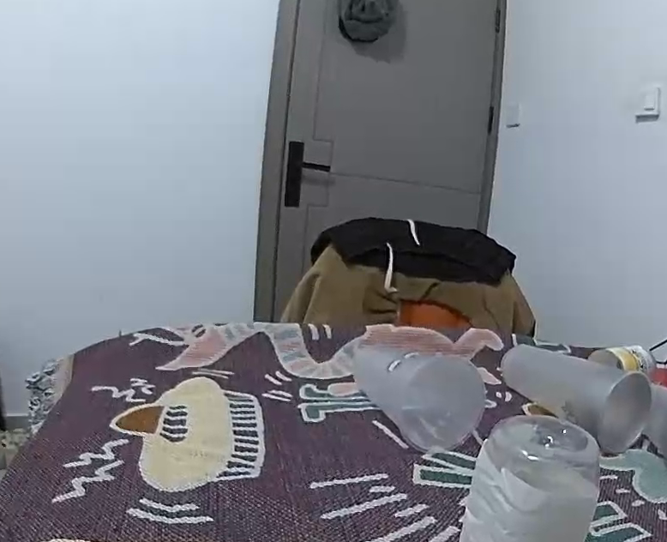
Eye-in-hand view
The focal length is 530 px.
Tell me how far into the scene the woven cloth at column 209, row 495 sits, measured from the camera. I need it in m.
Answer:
Depth: 0.344 m.
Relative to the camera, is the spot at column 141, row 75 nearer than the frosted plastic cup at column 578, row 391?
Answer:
Nope
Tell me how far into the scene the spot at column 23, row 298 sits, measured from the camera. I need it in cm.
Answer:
The spot at column 23, row 298 sits about 174.4 cm away.
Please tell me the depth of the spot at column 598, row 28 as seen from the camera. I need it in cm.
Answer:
Close to 141.9 cm.
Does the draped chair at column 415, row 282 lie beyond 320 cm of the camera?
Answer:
Nope
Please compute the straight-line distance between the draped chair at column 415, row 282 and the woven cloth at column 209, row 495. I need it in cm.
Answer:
Around 103.5 cm, point to point.
